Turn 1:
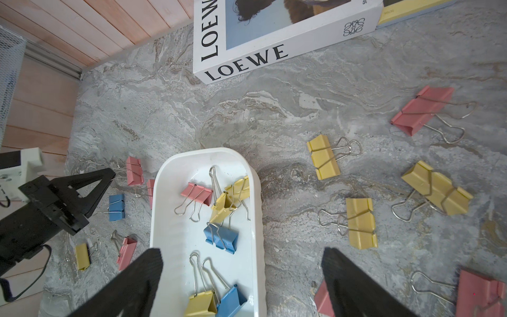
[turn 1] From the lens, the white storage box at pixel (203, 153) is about 24.5 cm away.
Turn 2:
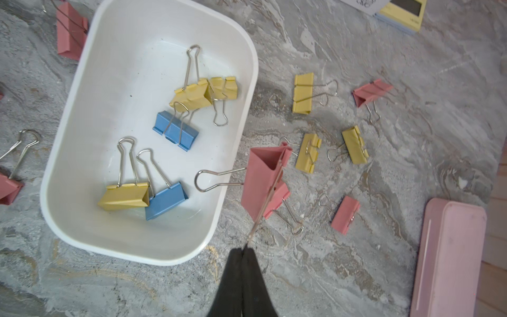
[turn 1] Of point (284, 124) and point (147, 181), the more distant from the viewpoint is point (147, 181).
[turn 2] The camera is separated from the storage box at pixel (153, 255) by 17.6 cm.
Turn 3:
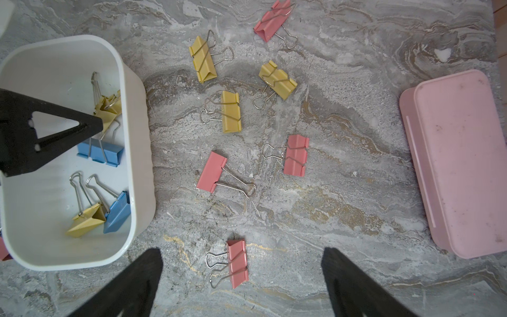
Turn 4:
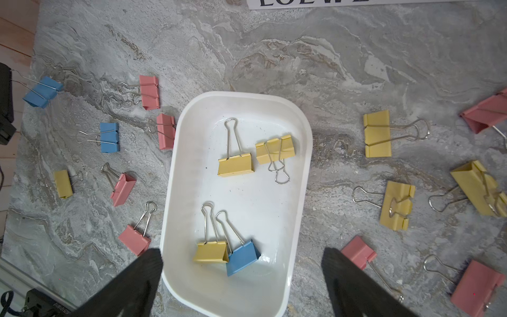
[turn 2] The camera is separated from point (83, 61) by 16.3 cm.
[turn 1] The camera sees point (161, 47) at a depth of 42.1 cm.
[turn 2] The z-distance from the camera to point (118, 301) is 22.8 cm.
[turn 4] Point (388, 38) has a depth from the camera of 22.2 cm.
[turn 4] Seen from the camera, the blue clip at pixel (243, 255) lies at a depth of 25.0 cm.
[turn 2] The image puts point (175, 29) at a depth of 21.8 cm.
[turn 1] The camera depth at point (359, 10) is 21.2 cm.
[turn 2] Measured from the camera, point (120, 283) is 22.9 cm away.
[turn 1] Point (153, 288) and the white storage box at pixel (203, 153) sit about 17.2 cm from each other.
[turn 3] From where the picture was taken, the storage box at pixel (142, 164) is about 22.6 cm away.
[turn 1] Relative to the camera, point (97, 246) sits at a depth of 40.4 cm.
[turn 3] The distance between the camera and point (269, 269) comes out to 25.1 cm.
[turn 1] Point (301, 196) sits 24.4 cm from the camera.
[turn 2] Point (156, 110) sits 23.3 cm from the camera.
